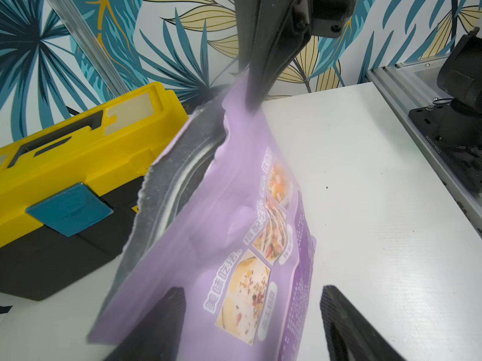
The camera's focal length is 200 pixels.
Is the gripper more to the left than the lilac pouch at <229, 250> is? no
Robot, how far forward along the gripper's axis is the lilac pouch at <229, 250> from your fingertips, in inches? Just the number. 0.9
